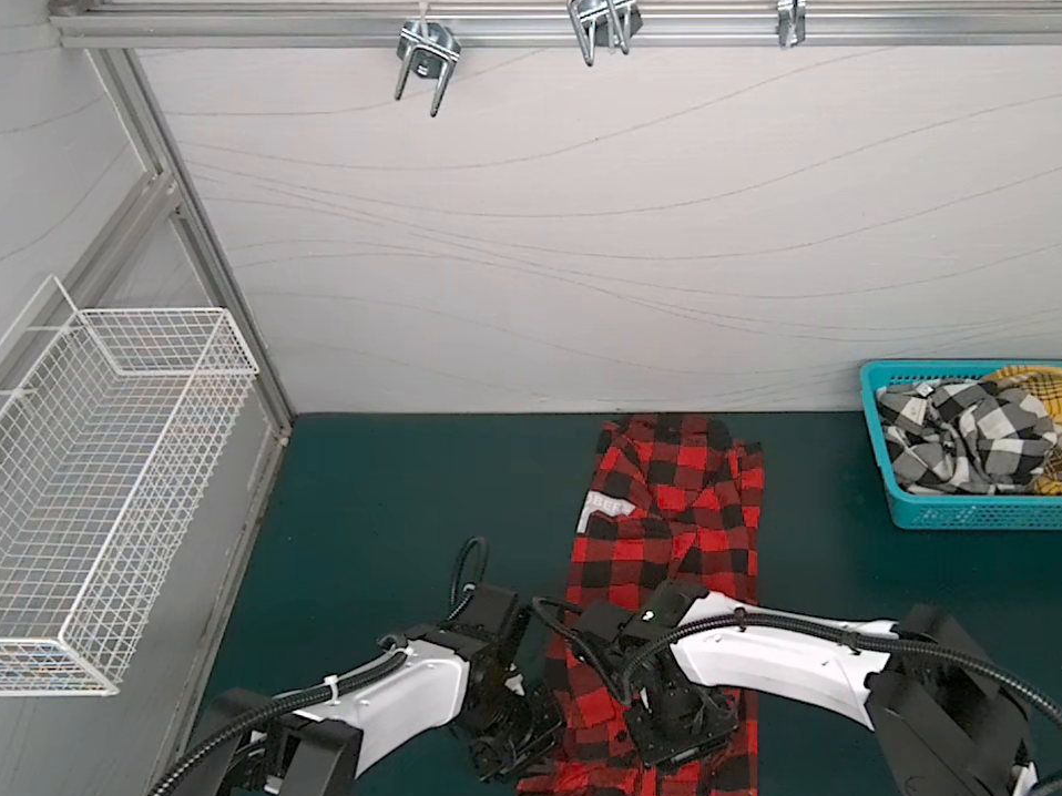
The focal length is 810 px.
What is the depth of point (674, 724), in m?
0.77
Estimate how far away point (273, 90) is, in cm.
89.8
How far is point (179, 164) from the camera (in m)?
0.95
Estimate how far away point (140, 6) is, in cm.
82.2
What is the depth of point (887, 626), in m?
0.56
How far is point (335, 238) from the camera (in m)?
1.04
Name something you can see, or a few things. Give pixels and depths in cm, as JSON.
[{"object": "small metal clamp", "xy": [790, 26], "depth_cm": 80.1}, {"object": "white wire basket", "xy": [31, 543], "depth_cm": 69.8}, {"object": "horizontal aluminium rail", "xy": [421, 31], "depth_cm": 79.8}]
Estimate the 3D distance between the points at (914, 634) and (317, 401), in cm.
102.8
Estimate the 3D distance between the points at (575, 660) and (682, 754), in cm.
14.1
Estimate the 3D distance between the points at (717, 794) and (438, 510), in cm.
52.4
